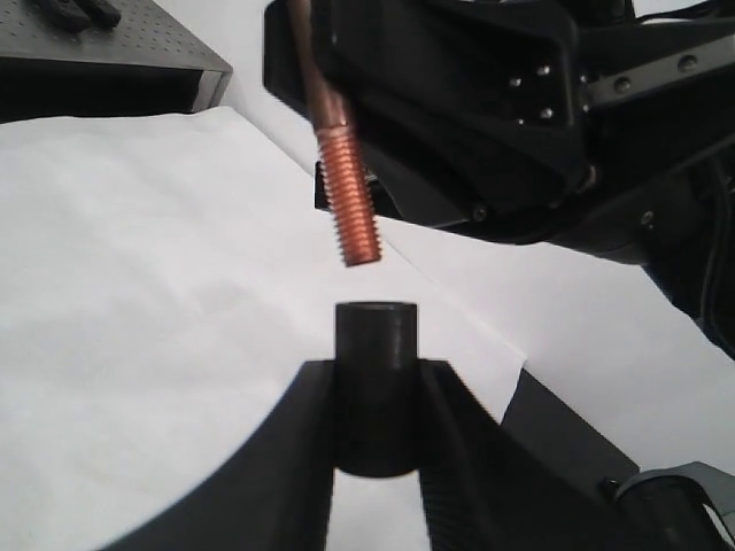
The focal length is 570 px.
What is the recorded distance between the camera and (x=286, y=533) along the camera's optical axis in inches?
2.44

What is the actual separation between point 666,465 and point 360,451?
729 millimetres

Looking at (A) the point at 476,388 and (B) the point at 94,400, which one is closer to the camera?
(B) the point at 94,400

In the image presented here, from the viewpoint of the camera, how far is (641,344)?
26.36 inches

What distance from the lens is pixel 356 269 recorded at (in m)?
0.695

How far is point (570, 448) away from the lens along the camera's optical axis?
65.7cm

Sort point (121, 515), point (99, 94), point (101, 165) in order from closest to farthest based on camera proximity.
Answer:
point (121, 515) < point (101, 165) < point (99, 94)

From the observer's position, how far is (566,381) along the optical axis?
0.723 metres

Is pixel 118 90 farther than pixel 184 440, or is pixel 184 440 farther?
pixel 118 90

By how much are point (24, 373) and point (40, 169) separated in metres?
0.232

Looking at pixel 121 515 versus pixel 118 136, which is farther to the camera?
pixel 118 136

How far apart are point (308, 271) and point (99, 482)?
32.4cm

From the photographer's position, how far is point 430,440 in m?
0.098

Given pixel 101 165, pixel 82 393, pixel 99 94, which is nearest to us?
pixel 82 393

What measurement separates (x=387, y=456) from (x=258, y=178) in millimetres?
658

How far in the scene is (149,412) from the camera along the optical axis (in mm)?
407

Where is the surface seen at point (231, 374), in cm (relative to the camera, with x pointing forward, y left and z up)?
(47.0, 11.3, -10.2)

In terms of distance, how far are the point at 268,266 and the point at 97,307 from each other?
18.9 cm

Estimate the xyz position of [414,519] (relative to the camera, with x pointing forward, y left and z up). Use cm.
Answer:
(45.9, -3.6, -21.6)

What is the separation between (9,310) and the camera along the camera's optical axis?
16.10 inches

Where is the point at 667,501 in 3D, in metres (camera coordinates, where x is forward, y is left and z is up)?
(0.398, -0.208, -0.174)

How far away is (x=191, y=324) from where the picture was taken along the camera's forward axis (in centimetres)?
48.9

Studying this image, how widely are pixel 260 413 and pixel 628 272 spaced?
44.4 centimetres
